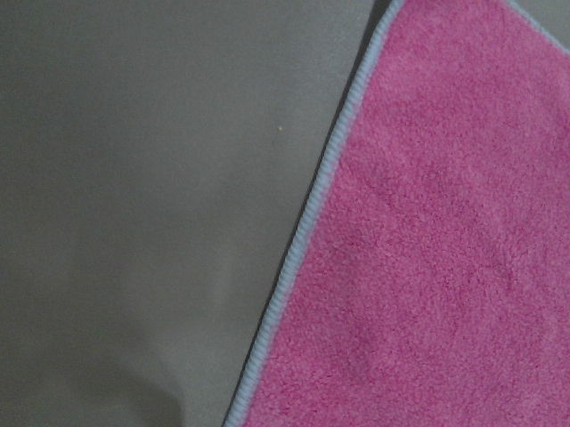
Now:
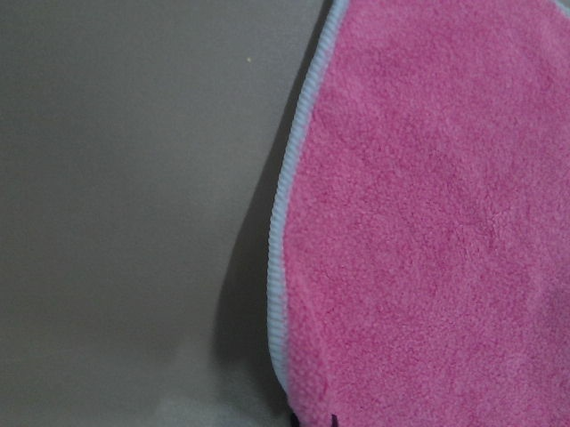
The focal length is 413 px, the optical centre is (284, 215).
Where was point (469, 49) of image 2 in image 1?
[491, 100]
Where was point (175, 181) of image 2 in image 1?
[215, 223]
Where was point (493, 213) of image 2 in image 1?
[512, 257]
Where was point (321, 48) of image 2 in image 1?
[349, 102]
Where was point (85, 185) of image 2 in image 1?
[133, 227]
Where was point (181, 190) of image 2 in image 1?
[219, 232]
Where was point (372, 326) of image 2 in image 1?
[395, 365]
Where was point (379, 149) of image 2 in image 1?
[405, 195]
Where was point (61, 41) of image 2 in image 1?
[118, 94]
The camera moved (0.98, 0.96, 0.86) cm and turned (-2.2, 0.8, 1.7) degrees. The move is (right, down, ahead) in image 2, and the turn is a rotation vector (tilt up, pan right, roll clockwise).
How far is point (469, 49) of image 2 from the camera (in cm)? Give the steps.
Match in image 1: (491, 100)
Lens distortion: small
With the camera's turn undone = (491, 100) rotated by (2.2, -0.8, -1.7) degrees = (482, 78)
Disparity in y = 78 − 49 = 29 px
Pixels from centre = 78 − 215 = -137 px
Depth = (focal length × move down − pixels from centre × move ahead) ÷ disparity = (413 × 0.96 − (-137) × 0.86) ÷ 29 = (396.48 − (-117.82)) ÷ 29 = 514.3 ÷ 29 = 17.7 cm
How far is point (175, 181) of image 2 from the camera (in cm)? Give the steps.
Match in image 1: (215, 223)
Lens distortion: small
With the camera's turn undone = (215, 223) rotated by (2.2, -0.8, -1.7) degrees = (209, 209)
Disparity in x = 209 − 175 = 34 px
Pixels from centre = 209 − 284 = -75 px
Depth = (focal length × move right − pixels from centre × move ahead) ÷ disparity = (413 × 0.98 − (-75) × 0.86) ÷ 34 = (404.74 − (-64.5)) ÷ 34 = 469.24 ÷ 34 = 13.8 cm
